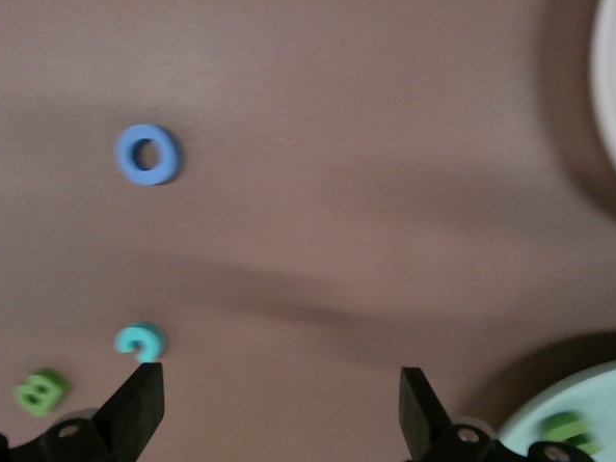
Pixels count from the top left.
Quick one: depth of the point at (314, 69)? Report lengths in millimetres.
202 mm

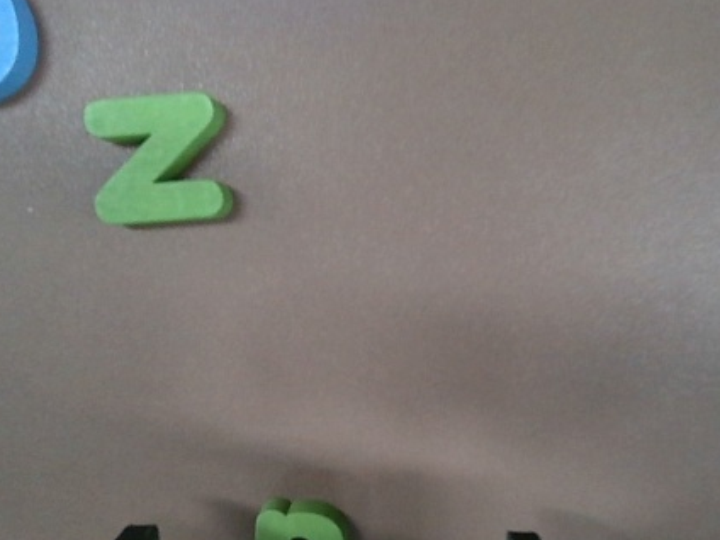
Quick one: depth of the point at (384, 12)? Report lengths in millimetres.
160 mm

